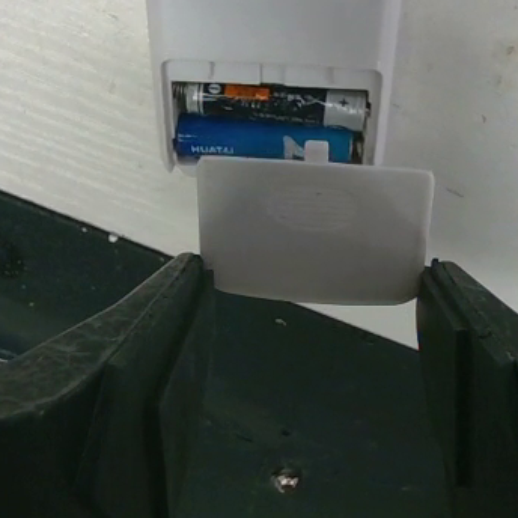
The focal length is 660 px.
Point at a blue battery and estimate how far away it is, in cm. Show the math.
Pixel: (211, 134)
Opposite edges: (175, 135), (356, 141)
Size in pixels = √((356 - 175)² + (141 - 135)²) = 181 px
Actual size ≈ 4.3 cm
Distance = focal length · actual size / size in pixels = 660 · 4.3 / 181 = 15.7 cm
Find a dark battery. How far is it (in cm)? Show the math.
Pixel: (291, 104)
Opposite edges: (176, 97), (368, 111)
Size in pixels = √((368 - 176)² + (111 - 97)²) = 193 px
Actual size ≈ 4.5 cm
Distance = focal length · actual size / size in pixels = 660 · 4.5 / 193 = 15.4 cm
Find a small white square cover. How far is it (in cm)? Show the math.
Pixel: (312, 228)
Opposite edges: (199, 225), (426, 238)
Size in pixels = √((426 - 199)² + (238 - 225)²) = 227 px
Actual size ≈ 4.9 cm
Distance = focal length · actual size / size in pixels = 660 · 4.9 / 227 = 14.2 cm
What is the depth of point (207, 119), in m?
0.156
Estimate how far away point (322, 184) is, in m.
0.135
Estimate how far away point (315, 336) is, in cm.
20.9
